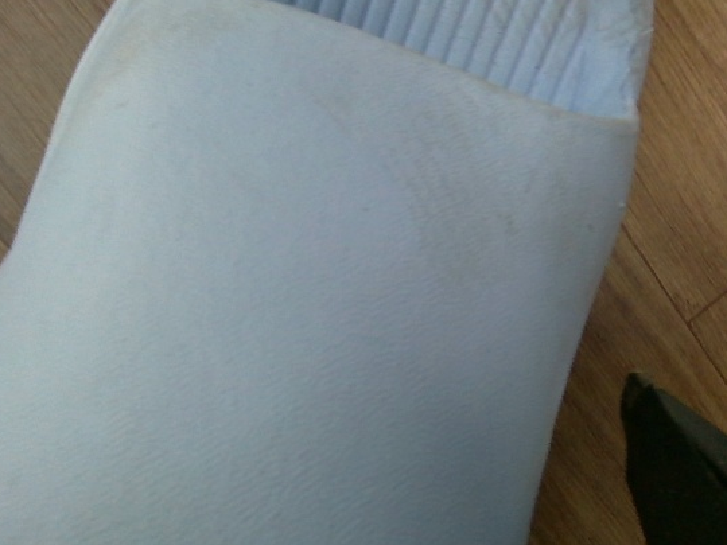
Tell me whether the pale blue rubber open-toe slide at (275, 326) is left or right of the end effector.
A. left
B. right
A
